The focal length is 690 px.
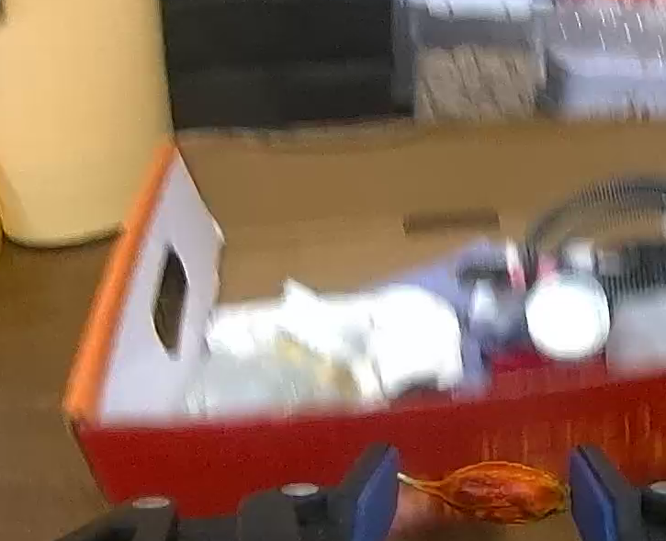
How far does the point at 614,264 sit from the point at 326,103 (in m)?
0.342

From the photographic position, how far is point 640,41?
23.10 inches

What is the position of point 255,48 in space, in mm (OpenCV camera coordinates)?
(-66, -174, 524)

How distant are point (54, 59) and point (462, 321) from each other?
0.284m

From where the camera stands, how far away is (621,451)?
0.209m

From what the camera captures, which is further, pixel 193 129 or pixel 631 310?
pixel 193 129

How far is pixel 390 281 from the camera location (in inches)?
14.57

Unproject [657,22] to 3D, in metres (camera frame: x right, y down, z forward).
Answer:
(0.300, -0.244, 0.576)

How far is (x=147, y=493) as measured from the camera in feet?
0.653

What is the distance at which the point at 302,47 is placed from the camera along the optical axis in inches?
20.65

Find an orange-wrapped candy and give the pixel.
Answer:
(487, 493)

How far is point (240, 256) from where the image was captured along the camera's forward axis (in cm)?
39.7

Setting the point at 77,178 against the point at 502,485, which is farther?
the point at 77,178

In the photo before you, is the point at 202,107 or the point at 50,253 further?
the point at 202,107

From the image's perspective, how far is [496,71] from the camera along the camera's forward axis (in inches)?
20.22

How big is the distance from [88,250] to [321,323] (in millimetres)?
229

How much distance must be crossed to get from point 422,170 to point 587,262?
0.487 feet

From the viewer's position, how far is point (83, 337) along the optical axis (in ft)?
1.139
